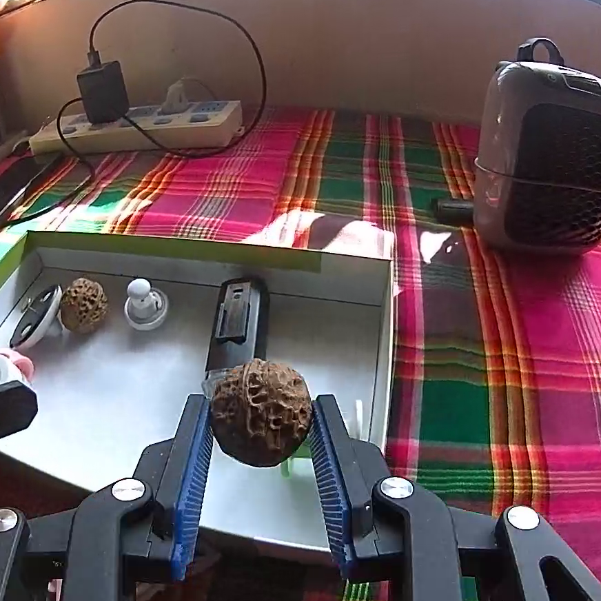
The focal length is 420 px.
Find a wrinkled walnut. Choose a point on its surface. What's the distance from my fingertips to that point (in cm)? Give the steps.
Where the fingertips would meet: pixel (260, 418), depth ≈ 12.9 cm
Wrinkled walnut: pixel (261, 422), depth ≈ 10.5 cm
Ahead = object depth - fingertip depth = 10.5 - 12.9 = -2.4 cm
Right of the fingertips ≈ 0.0 cm
Down from the fingertips ≈ -0.6 cm
Total distance = sqrt(ahead^2 + right^2 + down^2) = sqrt((-2.4)^2 + 0.0^2 + (-0.6)^2) = 2.5 cm
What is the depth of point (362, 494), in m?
0.076
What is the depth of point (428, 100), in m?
0.423
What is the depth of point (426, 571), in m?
0.054
